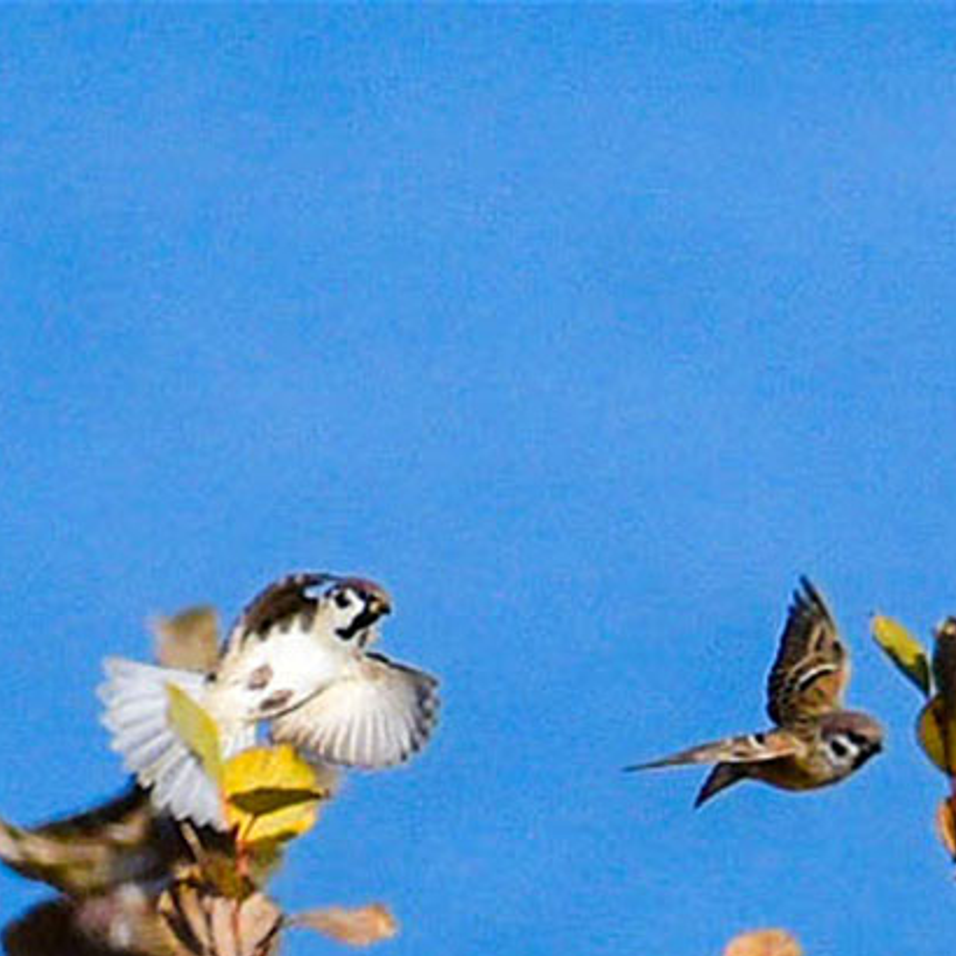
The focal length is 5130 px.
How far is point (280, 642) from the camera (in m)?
2.128
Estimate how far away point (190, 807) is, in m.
2.036
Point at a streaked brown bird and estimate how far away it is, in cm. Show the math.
Position in the image: (796, 714)
Edge pixels: (700, 803), (845, 644)
Size in pixels = sqrt((845 - 700)^2 + (803 - 644)^2) = 215 px
Actual size ≈ 8.9 cm
Depth = focal length * actual size / size in pixels = 5130 * 8.9 / 215 = 212.4 cm
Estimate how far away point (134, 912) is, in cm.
202.6
